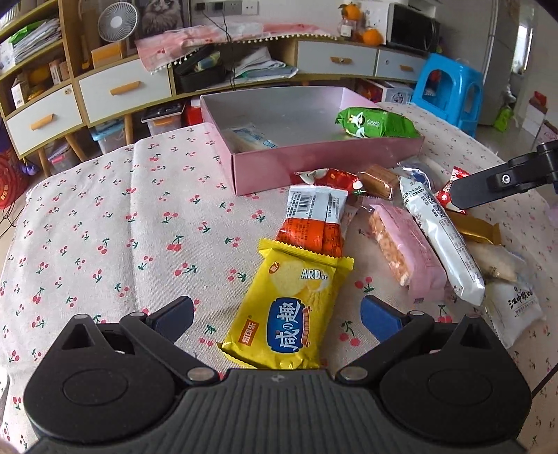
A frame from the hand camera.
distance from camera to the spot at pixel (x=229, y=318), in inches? Maybe 6.1 in.
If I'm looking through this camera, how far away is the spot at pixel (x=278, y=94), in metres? It's roughly 0.350 m from the lens.
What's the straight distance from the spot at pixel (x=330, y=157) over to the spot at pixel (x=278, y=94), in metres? Looks like 0.186 m.
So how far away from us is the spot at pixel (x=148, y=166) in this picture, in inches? Estimated at 10.6 in.
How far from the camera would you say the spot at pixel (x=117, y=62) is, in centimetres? Approximately 62.5 cm.
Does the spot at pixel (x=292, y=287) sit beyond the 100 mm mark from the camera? Yes.
